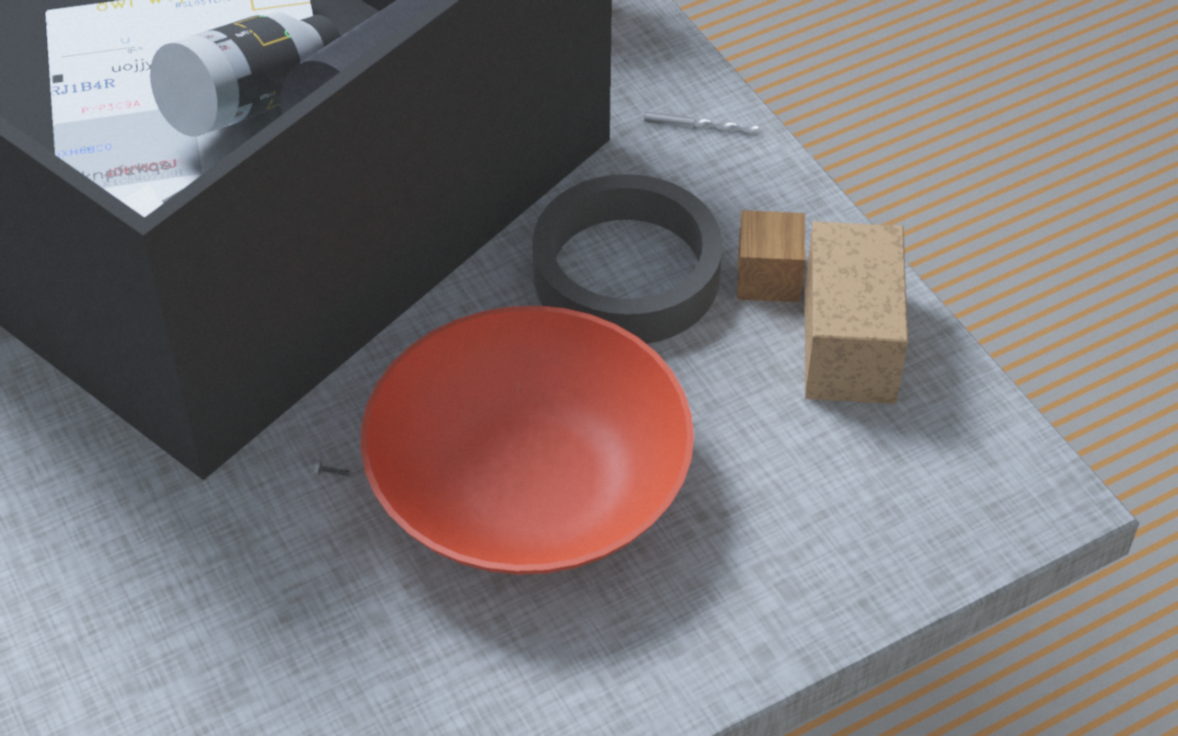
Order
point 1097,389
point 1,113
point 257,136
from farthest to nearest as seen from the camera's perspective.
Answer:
1. point 1097,389
2. point 1,113
3. point 257,136

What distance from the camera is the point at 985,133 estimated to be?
6.611 ft

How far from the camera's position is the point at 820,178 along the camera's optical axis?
1092 millimetres

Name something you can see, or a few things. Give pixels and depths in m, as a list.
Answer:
- cube [771, 256]: 1.012 m

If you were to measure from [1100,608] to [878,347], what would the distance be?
2.580ft

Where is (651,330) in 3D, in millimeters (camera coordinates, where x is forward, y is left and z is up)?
(1011, -31, 18)

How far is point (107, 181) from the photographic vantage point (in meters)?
1.053

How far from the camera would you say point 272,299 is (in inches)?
36.68

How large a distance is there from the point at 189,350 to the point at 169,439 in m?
0.076

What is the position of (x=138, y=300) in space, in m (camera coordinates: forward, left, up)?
(0.880, 0.194, 0.029)

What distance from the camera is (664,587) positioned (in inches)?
36.50

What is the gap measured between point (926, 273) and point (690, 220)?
2.927ft

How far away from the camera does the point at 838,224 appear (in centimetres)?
100.4

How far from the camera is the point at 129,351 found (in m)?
0.926

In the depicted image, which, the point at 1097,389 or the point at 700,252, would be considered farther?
the point at 1097,389

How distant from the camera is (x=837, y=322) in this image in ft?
3.161

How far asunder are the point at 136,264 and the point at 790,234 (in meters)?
0.335

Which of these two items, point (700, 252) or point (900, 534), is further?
point (700, 252)
